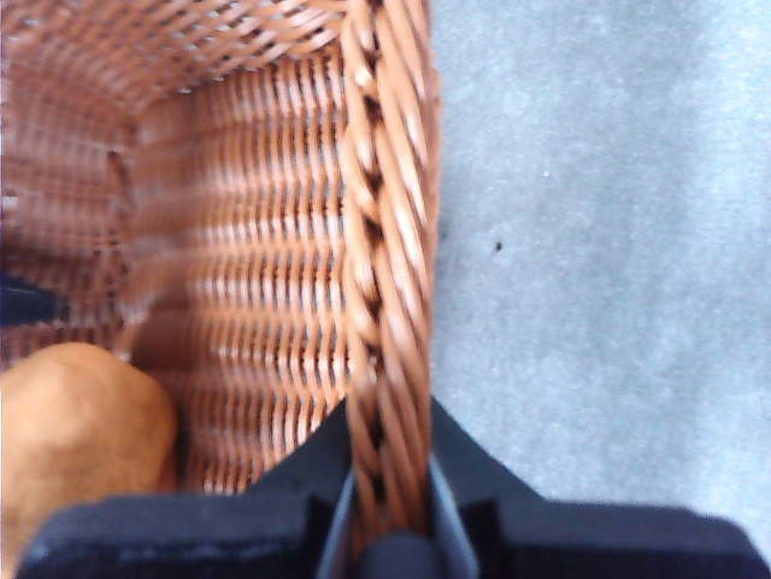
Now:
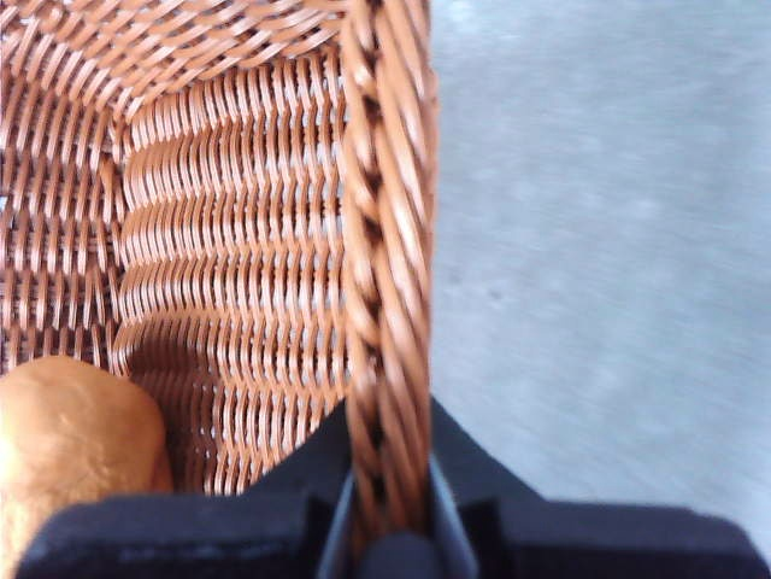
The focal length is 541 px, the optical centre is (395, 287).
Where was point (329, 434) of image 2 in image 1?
on the gripper
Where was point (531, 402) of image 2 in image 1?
[562, 388]
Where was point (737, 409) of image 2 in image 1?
out of view
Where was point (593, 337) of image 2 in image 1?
[636, 285]
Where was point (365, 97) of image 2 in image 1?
moved
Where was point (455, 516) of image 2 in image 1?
on the gripper
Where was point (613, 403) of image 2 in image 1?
[680, 374]
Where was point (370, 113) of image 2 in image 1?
moved
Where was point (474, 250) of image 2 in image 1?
[457, 197]
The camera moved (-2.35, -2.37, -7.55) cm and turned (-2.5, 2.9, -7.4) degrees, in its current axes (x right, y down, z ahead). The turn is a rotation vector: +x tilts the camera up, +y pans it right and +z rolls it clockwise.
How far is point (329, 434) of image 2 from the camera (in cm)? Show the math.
Same point in image 1: it moves with the camera, so can't triangulate
Estimated depth ≈ 9.9 cm
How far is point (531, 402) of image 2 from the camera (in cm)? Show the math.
Same point in image 1: (562, 388)
Lens distortion: small
With the camera's turn undone = (562, 388) rotated by (2.5, -2.9, 7.4) degrees = (519, 381)
Parallax in y = 381 - 402 = -21 px
Pixels from centre = 381 - 287 = 94 px
Depth = (focal length · move down - pixels from centre · move ahead) / parallax = (541 · (-2.37) - 94 · (-7.55)) / (-21) = (-1282.17 - (-709.7)) / (-21) = -572.47 / (-21) = 27.3 cm
